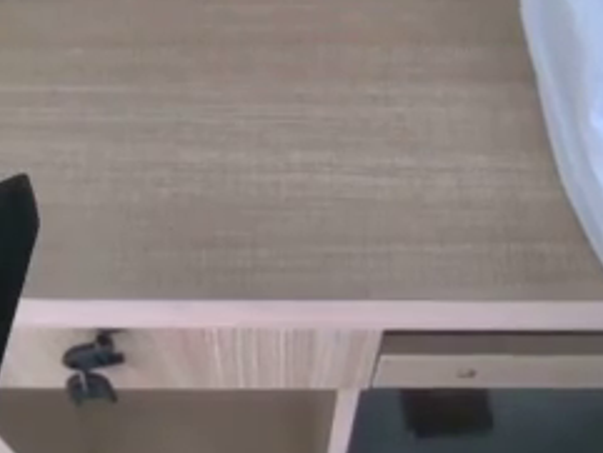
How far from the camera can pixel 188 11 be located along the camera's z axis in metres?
0.486

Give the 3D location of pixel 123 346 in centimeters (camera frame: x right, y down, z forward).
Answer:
(-9.5, 6.5, 44.1)

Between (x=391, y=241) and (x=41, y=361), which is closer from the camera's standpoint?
(x=391, y=241)

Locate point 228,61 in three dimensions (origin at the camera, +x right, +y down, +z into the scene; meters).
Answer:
(-0.041, -0.091, 0.466)

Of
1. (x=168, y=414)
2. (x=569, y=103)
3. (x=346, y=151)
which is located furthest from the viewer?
(x=168, y=414)

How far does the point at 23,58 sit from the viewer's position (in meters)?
0.461

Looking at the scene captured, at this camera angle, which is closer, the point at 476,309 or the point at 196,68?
the point at 476,309

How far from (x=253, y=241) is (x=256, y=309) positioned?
0.034 m

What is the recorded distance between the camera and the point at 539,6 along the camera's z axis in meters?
0.420

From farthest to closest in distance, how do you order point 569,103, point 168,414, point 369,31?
point 168,414
point 369,31
point 569,103

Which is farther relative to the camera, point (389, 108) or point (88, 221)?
point (389, 108)

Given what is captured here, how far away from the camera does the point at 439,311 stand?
39.0 cm

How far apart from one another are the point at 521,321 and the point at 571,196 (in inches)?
2.63

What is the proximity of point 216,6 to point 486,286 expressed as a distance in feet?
0.751

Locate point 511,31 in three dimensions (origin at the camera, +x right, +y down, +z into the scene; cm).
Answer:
(12.1, -11.2, 48.8)

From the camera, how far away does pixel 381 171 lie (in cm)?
42.7

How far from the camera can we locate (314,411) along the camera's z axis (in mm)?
965

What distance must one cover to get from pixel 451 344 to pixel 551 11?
7.60 inches

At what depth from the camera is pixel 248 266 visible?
392 mm

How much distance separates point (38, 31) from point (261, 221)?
0.598ft

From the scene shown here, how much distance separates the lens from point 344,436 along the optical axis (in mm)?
645

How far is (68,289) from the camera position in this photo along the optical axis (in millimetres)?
382

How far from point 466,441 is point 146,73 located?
781 millimetres
